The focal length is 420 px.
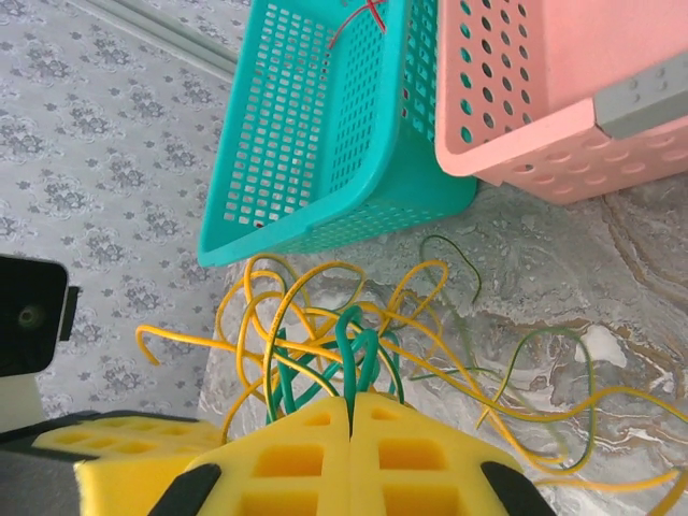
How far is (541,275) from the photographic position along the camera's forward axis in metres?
0.217

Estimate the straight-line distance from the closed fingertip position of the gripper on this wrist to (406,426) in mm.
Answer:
21

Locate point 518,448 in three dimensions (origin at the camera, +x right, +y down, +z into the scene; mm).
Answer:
(84, 93, 203)

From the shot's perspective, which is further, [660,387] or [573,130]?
[660,387]

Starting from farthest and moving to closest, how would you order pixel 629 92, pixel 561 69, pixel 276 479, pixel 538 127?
pixel 561 69, pixel 538 127, pixel 629 92, pixel 276 479

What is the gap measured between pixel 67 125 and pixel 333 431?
0.673m

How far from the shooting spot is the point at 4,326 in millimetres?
141

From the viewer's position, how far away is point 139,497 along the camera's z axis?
0.342ft

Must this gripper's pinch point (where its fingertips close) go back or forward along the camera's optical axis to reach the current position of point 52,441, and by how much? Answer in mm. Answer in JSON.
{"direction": "forward", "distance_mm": 27}

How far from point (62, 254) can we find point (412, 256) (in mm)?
505

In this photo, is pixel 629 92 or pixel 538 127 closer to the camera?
pixel 629 92

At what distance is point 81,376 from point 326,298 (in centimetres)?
40.6

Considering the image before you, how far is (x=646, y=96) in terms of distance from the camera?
11.6 centimetres

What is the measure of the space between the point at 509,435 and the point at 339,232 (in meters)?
0.164

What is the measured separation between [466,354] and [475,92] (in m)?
0.142

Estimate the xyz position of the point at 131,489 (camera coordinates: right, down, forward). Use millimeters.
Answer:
(-53, 58, 104)

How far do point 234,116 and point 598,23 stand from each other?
0.307 meters

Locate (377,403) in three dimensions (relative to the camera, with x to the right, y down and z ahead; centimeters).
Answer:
(0.7, 3.0, 8.5)

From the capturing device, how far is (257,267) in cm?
53.1

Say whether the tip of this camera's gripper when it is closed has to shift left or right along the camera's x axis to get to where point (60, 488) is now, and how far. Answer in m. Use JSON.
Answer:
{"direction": "left", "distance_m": 0.072}

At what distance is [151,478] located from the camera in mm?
106

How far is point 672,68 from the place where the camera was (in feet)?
0.366

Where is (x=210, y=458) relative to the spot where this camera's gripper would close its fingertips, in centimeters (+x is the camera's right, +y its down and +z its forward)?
(-2.3, -0.3, -2.7)

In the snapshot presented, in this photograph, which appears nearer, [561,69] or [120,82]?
[561,69]

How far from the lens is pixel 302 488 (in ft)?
0.193

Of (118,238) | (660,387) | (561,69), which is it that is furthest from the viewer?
(118,238)

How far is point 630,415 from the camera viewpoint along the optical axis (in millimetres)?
170
